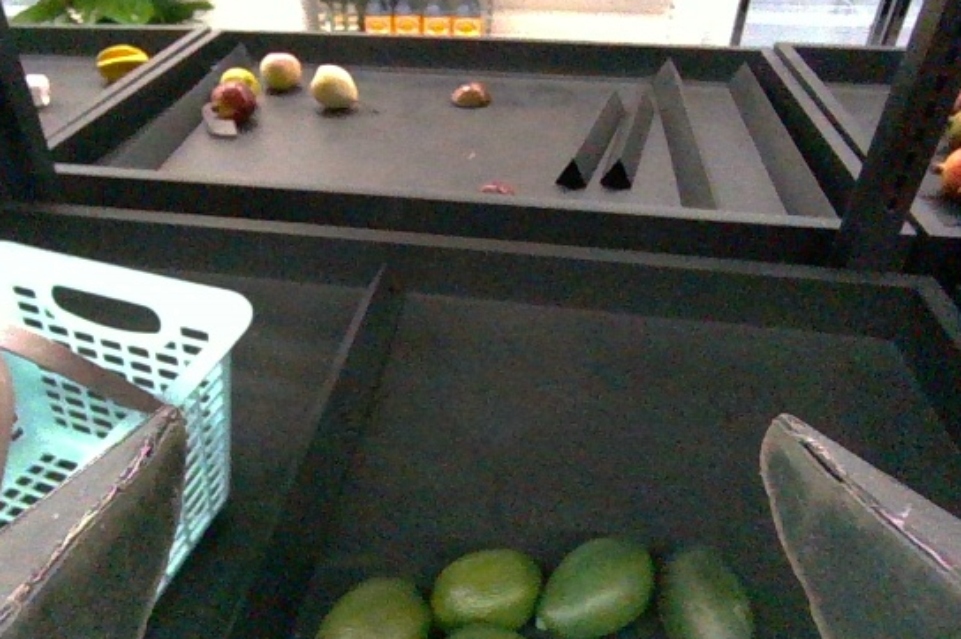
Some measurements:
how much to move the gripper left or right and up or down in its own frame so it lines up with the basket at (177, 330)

7.0 in left, then 8.3 in down.

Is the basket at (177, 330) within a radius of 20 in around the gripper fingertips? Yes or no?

Yes.

